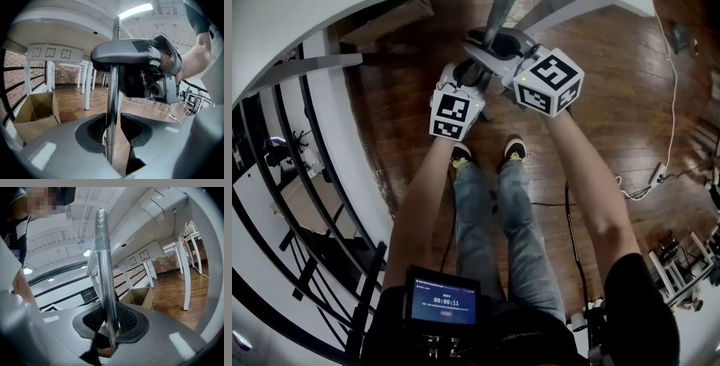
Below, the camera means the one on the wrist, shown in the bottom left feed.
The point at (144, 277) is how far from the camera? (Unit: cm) Approx. 142cm.
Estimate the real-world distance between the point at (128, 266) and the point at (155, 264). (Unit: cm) Approx. 143cm.
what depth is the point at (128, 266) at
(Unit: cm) Approx. 53cm.
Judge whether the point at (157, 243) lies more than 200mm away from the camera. Yes.
